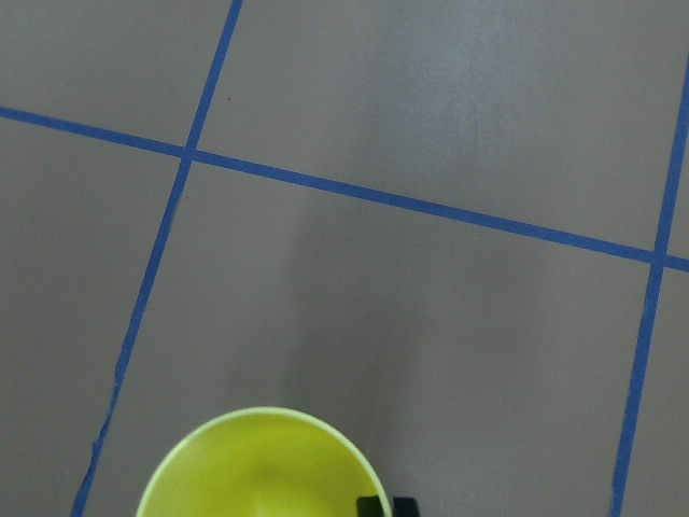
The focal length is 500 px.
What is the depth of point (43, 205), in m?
0.443
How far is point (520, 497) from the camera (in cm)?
33.3
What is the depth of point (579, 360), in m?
0.345
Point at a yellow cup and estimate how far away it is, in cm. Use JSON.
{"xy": [256, 462], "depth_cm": 20.5}
